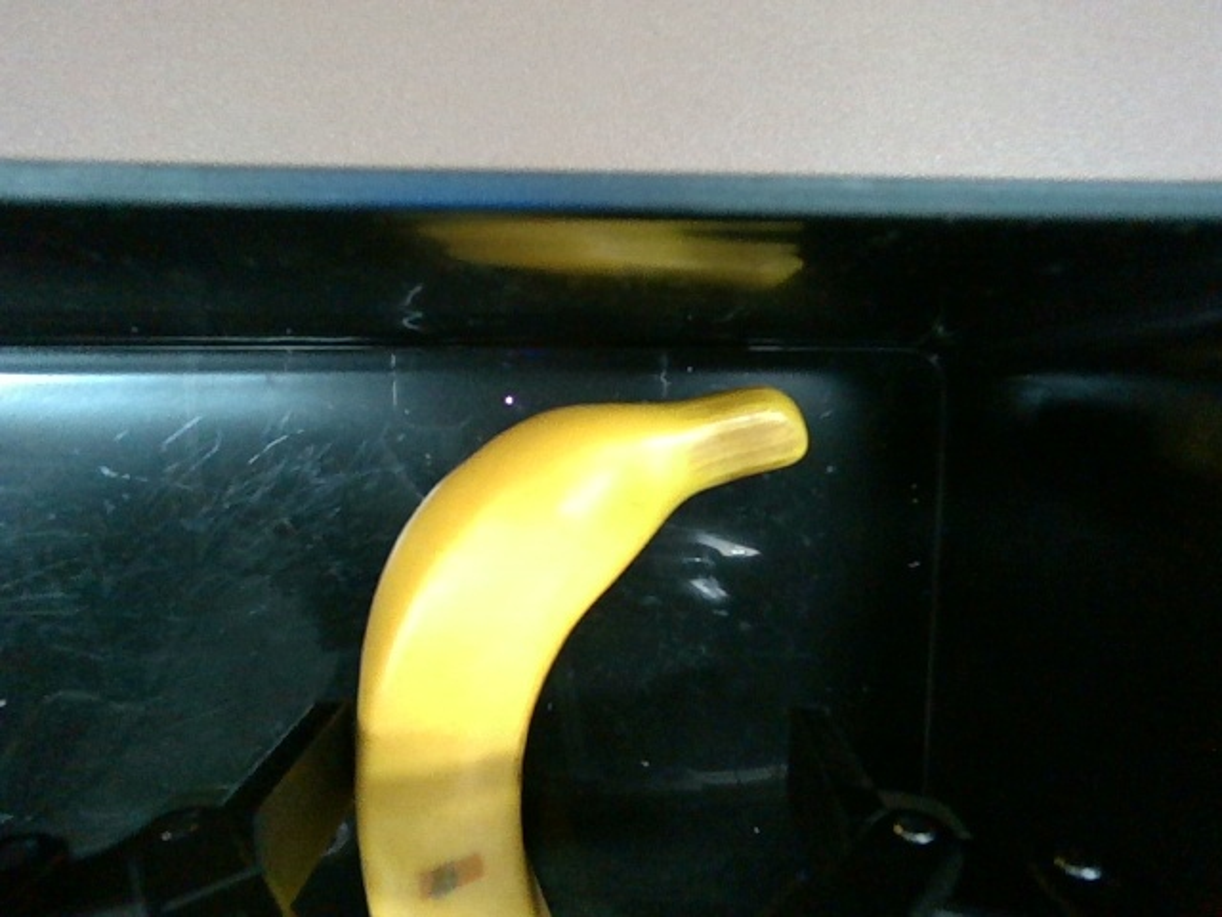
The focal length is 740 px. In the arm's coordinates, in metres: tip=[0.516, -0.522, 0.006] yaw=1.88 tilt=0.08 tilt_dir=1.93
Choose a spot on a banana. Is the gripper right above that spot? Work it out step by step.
Banana: at (516, 574)
Going straight down, the gripper lands at: (570, 729)
Error right in the image ≈ -0.009 m
Error up in the image ≈ 0.045 m
Image right, in the arm's axes = (cos(yaw), sin(yaw)) = (cos(1.88), sin(1.88)) = (-0.304, 0.953)
Image up, in the arm's axes = (-sin(yaw), cos(yaw)) = (-0.953, -0.304)
Move = error right × image right + error up × image up = -0.009 × (-0.304, 0.953) + 0.045 × (-0.953, -0.304) = (-0.040, -0.022) m
Target = tip + move = (0.516, -0.522) + (-0.040, -0.022) = (0.476, -0.544) m
Length of the move = √((-0.040)² + (-0.022)²) = 0.046 m
Lined up (within 0.02 m)? 0.046 ≥ 0.02, so no
